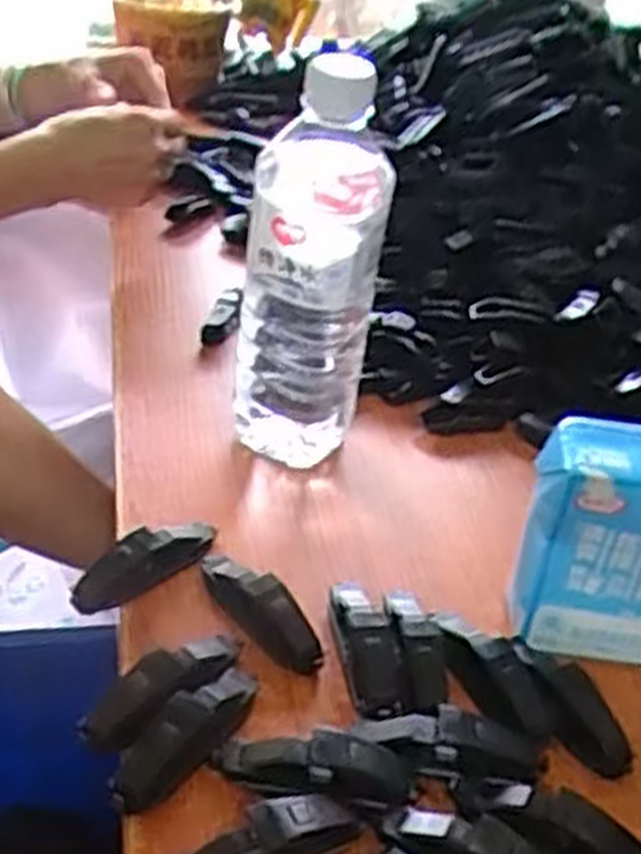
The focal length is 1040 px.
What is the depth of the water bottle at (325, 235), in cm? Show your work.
Edges: (346, 51), (278, 463)
Real size: about 21.5 cm
Size in pixels = sqrt((346 - 278)^2 + (463 - 51)^2) = 418 px
Depth = focal length * real size / size in pixels = 1040 * 21.5 / 418 = 53.5 cm
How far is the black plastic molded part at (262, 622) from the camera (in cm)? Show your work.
Edges: (206, 555), (321, 666)
Real size: about 7.0 cm
Size in pixels = sqrt((321 - 206)^2 + (666 - 555)^2) = 160 px
Depth = focal length * real size / size in pixels = 1040 * 7.0 / 160 = 45.5 cm
